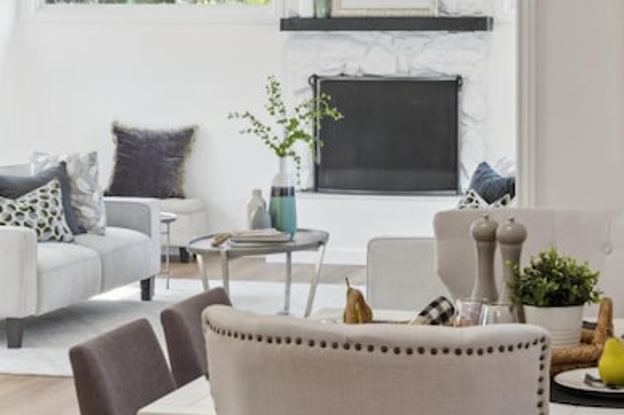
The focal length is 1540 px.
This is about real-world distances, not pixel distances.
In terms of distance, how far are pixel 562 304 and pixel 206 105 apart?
8582 millimetres

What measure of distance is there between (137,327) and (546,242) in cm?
135

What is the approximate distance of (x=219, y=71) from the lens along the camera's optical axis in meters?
11.5

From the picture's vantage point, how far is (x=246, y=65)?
37.6 ft

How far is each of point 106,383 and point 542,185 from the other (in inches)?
98.7

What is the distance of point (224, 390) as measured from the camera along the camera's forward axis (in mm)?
2143

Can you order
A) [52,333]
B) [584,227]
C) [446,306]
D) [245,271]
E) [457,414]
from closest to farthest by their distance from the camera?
[457,414] → [446,306] → [584,227] → [52,333] → [245,271]

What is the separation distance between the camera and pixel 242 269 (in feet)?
35.5

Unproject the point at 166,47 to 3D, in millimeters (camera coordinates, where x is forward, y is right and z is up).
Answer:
(11565, -1097, 1207)

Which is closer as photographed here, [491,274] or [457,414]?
[457,414]

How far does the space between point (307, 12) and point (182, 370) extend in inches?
321

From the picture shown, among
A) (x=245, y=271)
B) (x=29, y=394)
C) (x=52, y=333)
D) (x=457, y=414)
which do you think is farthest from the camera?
(x=245, y=271)

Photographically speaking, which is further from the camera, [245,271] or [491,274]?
[245,271]

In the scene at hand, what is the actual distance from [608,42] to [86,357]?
105 inches

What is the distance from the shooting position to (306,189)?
1131 cm

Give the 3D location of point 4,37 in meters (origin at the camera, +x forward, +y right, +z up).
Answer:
(11.65, -2.35, 1.30)

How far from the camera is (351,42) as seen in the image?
11.2m

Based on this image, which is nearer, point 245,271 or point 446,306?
point 446,306

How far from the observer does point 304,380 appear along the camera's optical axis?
2.04 metres

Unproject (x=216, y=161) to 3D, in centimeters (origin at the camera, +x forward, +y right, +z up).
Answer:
(1150, -72, 34)

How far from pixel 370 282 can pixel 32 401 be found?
5.09 ft

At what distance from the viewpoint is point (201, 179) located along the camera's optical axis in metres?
11.5

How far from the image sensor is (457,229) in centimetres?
399
